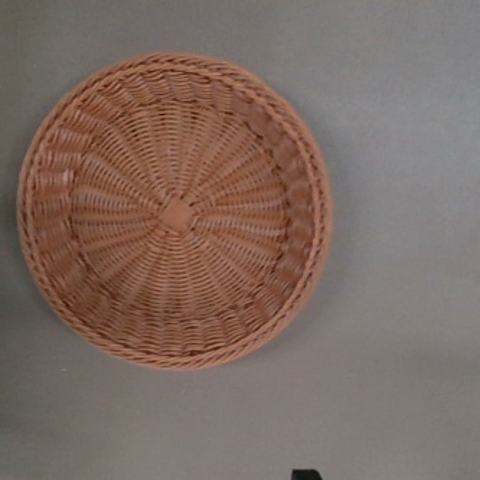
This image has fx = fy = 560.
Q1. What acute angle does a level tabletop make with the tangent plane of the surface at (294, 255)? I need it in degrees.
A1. around 60 deg

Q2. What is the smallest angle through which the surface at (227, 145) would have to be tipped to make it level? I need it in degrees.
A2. around 3 deg

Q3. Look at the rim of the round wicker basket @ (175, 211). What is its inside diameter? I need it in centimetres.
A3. around 28 centimeters

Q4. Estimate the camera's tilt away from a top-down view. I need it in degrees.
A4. around 10 deg

